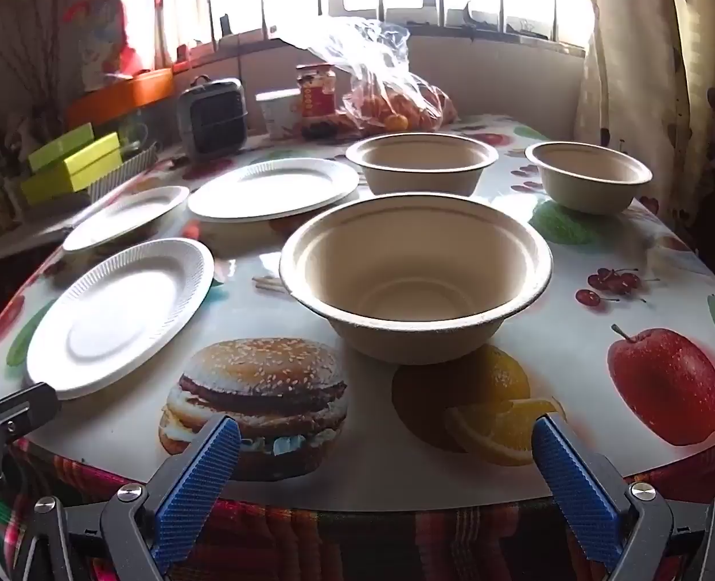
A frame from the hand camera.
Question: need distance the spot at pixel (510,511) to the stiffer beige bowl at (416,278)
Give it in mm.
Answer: Estimated: 146 millimeters.

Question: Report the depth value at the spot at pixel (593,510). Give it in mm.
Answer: Roughly 56 millimeters from the viewpoint.

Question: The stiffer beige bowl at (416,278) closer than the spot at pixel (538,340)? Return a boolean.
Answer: false

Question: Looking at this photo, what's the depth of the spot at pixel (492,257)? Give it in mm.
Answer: Looks like 190 millimeters.

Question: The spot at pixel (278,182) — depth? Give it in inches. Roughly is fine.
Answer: Approximately 15 inches.

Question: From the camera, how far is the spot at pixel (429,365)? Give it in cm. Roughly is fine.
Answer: The camera is 16 centimeters from the spot at pixel (429,365).

